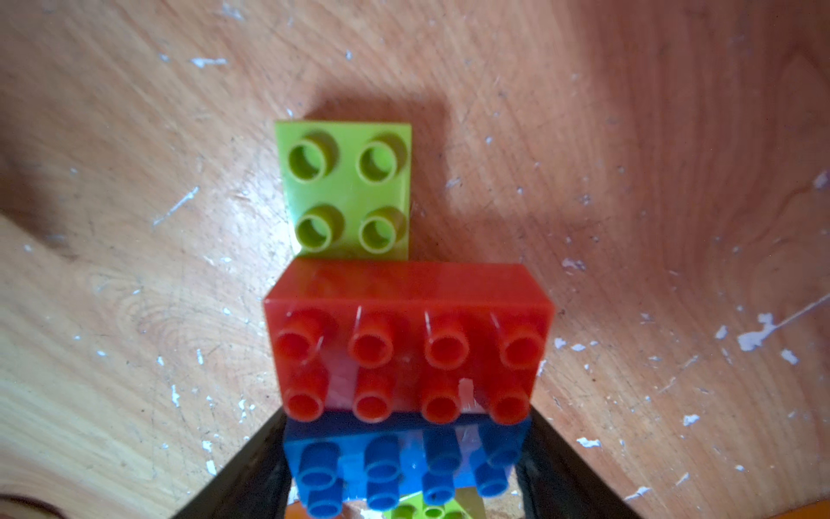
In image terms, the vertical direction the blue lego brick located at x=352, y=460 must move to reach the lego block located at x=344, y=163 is up.
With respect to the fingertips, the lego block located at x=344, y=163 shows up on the left side of the frame.
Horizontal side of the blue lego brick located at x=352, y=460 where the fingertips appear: right
